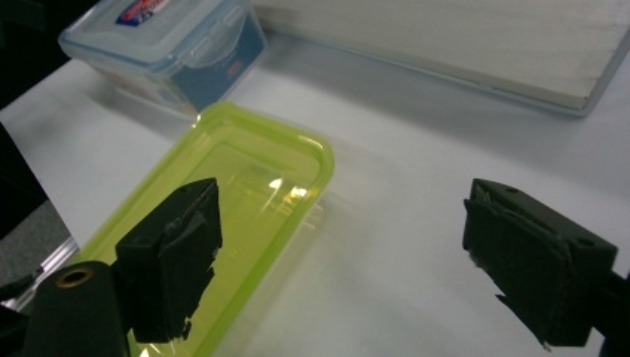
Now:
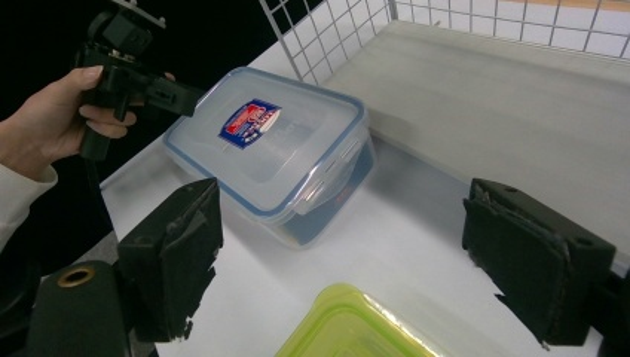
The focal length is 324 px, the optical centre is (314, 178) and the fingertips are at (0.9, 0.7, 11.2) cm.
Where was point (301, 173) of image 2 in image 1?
[186, 31]
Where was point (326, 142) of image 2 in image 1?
[209, 7]
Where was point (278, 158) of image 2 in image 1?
[167, 27]
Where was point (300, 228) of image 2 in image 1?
[193, 90]
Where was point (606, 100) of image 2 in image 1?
out of view
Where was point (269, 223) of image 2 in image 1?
[157, 75]
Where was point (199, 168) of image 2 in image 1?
[95, 50]
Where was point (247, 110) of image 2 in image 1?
[142, 1]
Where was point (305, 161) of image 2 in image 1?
[190, 23]
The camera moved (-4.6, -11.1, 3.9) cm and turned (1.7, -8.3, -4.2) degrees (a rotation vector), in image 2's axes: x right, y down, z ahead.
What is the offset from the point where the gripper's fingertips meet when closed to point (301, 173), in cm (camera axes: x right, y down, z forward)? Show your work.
In image 1: (186, 31)
Lens distortion: small
Without the rotation = (186, 31) rotated by (-1.7, 8.3, 4.2) degrees = (249, 42)
Parallax in y = 42 - 173 = -131 px
Pixels from centre = 42 - 178 = -136 px
Depth = (focal length · move down - pixels from centre · move ahead) / parallax = (324 · (-11.1) - (-136) · 3.9) / (-131) = (-3596.4 - (-530.4)) / (-131) = -3066 / (-131) = 23.4 cm
Right of the camera = (x - centre x) · depth / focal length = (301 - 314) · 23.4 / 324 = -0.9 cm
Down from the camera = (y - centre y) · depth / focal length = (173 - 178) · 23.4 / 324 = -0.4 cm
Offset = (right, down, depth) - fingertips = (-0.9, -0.4, 23.4) - (0.9, 0.7, 11.2) = (-1.8, -1.1, 12.2) cm
Between the fingers? no
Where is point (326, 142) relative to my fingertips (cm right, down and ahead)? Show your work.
In image 1: (209, 7)
Lens distortion: small
Without the rotation = (209, 7) rotated by (-1.7, 8.3, 4.2) degrees = (272, 19)
Parallax in y = 19 - 142 = -123 px
Pixels from centre = 19 - 178 = -159 px
Depth = (focal length · move down - pixels from centre · move ahead) / parallax = (324 · (-11.1) - (-159) · 3.9) / (-123) = (-3596.4 - (-620.1)) / (-123) = -2976.3 / (-123) = 24.2 cm
Right of the camera = (x - centre x) · depth / focal length = (326 - 314) · 24.2 / 324 = 0.9 cm
Down from the camera = (y - centre y) · depth / focal length = (142 - 178) · 24.2 / 324 = -2.7 cm
Offset = (right, down, depth) - fingertips = (0.9, -2.7, 24.2) - (0.9, 0.7, 11.2) = (0.0, -3.4, 13.0) cm
Between the fingers? no
